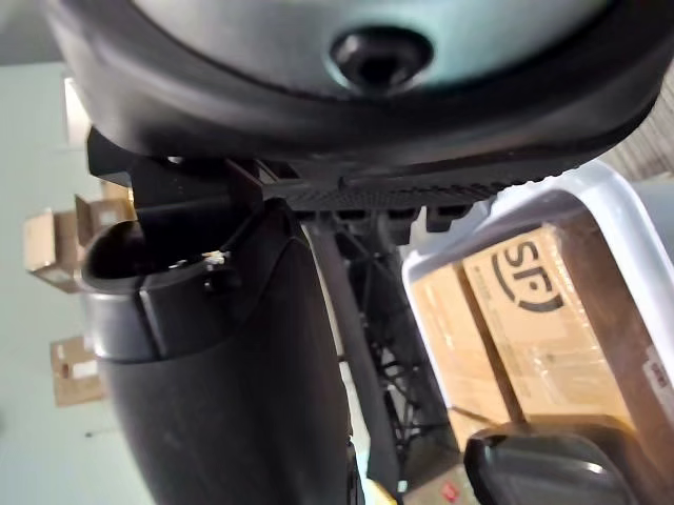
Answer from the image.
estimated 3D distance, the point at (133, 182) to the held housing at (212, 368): 4 cm
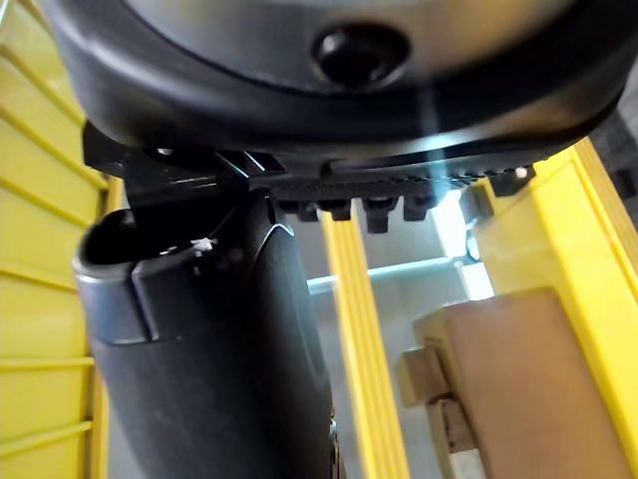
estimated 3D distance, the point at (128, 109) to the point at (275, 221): 4 cm
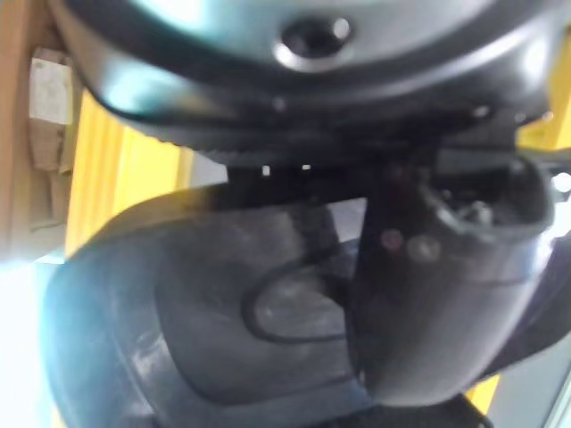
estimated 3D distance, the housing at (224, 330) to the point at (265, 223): 4 cm
